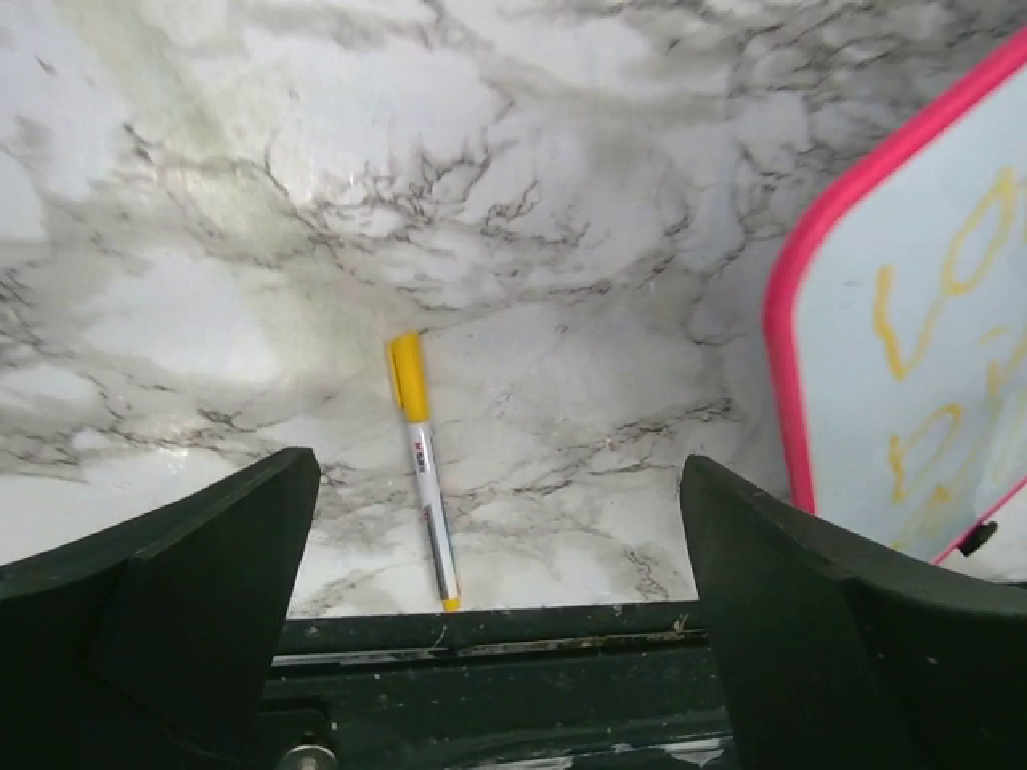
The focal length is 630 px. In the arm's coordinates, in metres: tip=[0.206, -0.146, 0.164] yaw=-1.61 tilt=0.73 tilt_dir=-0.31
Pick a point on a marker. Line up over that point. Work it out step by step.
Marker: at (405, 348)
Spot straight below the gripper: (427, 376)
Error right in the image ~ -0.011 m
Error up in the image ~ 0.014 m
Image right, in the arm's axes = (cos(yaw), sin(yaw)) = (cos(-1.61), sin(-1.61)) = (-0.039, -0.999)
Image up, in the arm's axes = (-sin(yaw), cos(yaw)) = (0.999, -0.039)
Move = error right * image right + error up * image up = -0.011 * (-0.039, -0.999) + 0.014 * (0.999, -0.039) = (0.014, 0.010) m
New position = tip + move = (0.206, -0.146) + (0.014, 0.010) = (0.220, -0.136) m
Distance to move = sqrt(0.014**2 + 0.010**2) = 0.017 m
Lined up before moving (within 0.02 m)? 0.017 < 0.02, so yes
